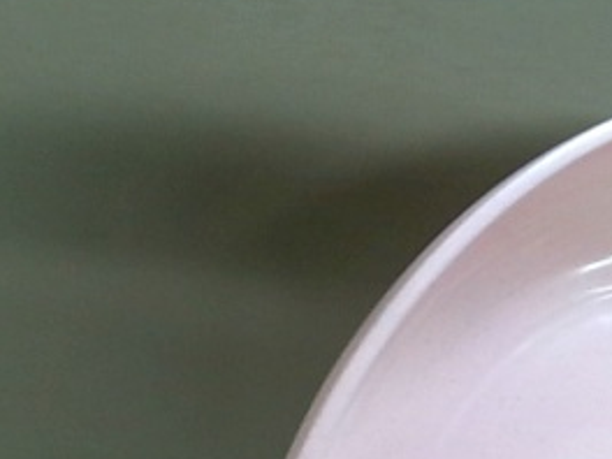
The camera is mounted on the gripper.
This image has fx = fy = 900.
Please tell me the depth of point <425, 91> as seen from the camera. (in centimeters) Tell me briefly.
The estimated depth of point <425, 91> from the camera is 23.5 centimeters.
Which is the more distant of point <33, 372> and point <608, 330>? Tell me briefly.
Of the pair point <33, 372> and point <608, 330>, the one farther out is point <33, 372>.
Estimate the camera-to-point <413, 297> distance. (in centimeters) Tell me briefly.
Point <413, 297> has a depth from the camera of 14.1 centimeters.
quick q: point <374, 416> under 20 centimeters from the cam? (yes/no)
Yes.
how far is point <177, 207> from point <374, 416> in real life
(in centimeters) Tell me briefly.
The distance separating point <374, 416> and point <177, 207> is roughly 10.9 centimeters.
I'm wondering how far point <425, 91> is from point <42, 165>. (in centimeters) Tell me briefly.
Measured in 3D, the distance from point <42, 165> to point <425, 91> is 10.1 centimeters.
